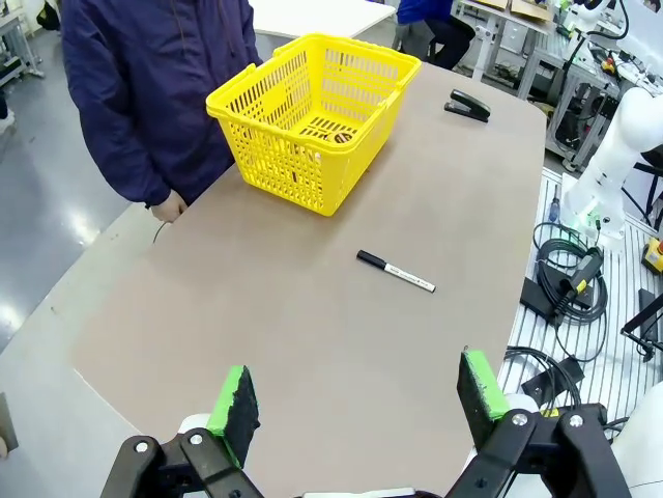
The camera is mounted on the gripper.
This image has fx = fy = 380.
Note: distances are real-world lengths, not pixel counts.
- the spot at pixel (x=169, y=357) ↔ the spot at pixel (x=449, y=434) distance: 40.8cm
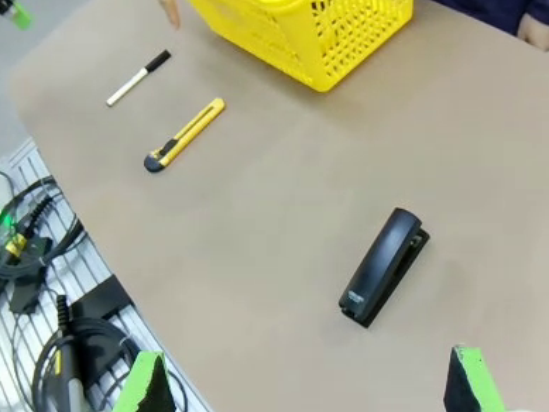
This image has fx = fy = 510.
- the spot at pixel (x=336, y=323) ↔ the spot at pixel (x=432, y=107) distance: 29.3cm
